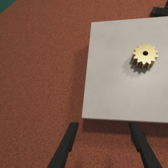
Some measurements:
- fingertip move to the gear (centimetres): right by 6.7, up by 4.7, forward by 10.9
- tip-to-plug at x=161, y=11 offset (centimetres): right by 15.4, up by 14.7, forward by 27.0
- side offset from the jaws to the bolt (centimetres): right by 17.6
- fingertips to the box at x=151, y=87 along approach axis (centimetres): 9.7
